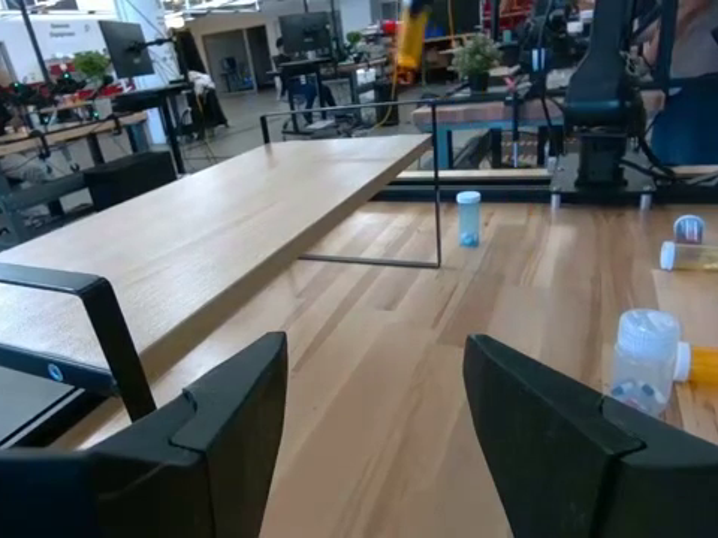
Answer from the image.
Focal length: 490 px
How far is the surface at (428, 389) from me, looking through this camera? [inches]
14.1 in

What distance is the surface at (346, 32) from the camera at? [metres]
4.017 m

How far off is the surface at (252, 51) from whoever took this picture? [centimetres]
429.9 cm

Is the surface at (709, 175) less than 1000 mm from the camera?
Yes

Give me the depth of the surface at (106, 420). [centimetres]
36.5 cm

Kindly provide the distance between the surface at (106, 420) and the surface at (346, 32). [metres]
4.205 m

